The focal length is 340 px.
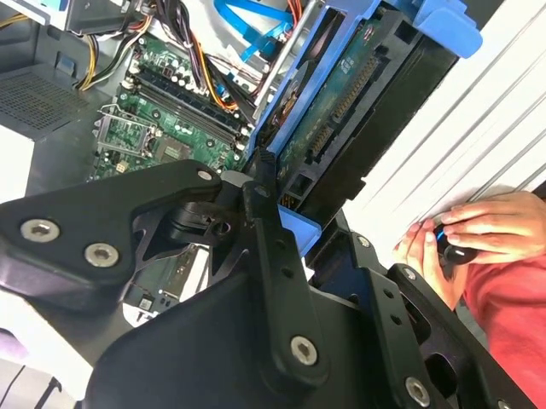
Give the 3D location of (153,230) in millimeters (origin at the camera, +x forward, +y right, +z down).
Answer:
(100, -35, 8)

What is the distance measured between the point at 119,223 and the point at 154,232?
0.100 feet

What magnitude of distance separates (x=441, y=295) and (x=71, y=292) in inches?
21.49

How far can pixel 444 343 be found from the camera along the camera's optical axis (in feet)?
0.326

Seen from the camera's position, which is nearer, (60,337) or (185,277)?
(60,337)

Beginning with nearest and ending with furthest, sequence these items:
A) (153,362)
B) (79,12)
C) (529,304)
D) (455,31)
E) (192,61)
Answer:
(153,362)
(455,31)
(79,12)
(192,61)
(529,304)

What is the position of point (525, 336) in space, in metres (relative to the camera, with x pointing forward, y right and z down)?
(0.582, 0.443, 0.236)

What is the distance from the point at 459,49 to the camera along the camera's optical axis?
8.4 centimetres

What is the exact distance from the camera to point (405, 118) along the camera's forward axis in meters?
0.100

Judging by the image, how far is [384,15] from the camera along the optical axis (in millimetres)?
98

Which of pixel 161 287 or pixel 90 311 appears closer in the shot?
pixel 90 311

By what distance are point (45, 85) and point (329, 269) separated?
15.85 inches

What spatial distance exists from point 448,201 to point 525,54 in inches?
7.91

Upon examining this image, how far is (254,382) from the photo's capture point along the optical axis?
0.210 ft

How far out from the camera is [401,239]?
20.67 inches

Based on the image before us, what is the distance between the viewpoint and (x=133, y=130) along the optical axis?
441 mm

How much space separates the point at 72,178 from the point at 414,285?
1.475 feet

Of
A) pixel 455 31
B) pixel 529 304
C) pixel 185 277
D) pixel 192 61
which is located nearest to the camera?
pixel 455 31

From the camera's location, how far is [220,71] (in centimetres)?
35.5

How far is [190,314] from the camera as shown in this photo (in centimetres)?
7.1

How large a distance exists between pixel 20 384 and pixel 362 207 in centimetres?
159.9

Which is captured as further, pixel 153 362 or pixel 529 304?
pixel 529 304

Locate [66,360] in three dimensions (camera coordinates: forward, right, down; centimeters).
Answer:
(6.4, -3.9, 3.0)
